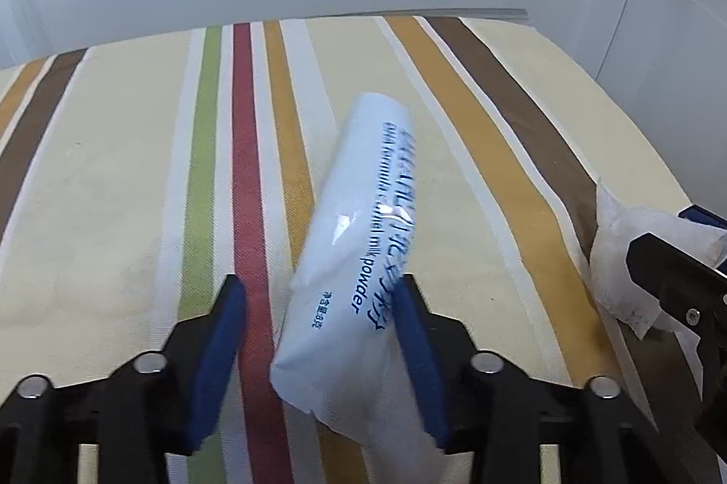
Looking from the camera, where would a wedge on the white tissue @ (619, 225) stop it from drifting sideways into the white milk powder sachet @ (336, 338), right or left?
left
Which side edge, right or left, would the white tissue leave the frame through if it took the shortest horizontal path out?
right
